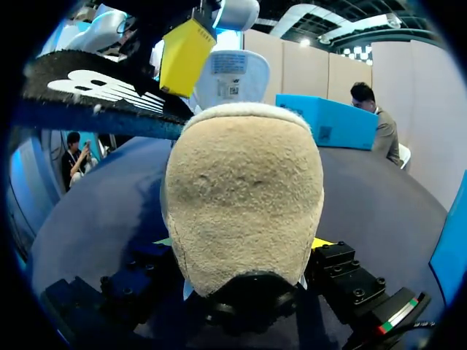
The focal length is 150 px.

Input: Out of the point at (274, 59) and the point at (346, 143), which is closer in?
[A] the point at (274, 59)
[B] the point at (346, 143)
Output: [B]
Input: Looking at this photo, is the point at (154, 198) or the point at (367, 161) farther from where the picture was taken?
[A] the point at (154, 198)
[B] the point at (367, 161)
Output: [B]
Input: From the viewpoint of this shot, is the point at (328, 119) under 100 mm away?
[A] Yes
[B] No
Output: [B]
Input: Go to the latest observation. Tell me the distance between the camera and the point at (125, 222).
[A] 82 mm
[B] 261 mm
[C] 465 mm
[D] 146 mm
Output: [D]
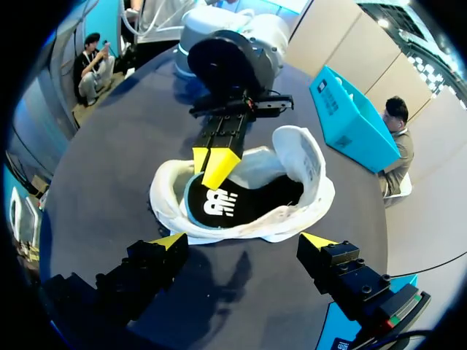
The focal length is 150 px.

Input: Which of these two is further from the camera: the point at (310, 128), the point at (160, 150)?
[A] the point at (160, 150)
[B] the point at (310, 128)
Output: [B]
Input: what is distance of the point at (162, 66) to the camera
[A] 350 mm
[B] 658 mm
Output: [A]
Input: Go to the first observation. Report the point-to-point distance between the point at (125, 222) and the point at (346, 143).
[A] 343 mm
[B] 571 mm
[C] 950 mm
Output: [B]
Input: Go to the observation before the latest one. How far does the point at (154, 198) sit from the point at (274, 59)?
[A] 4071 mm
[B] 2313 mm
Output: [B]
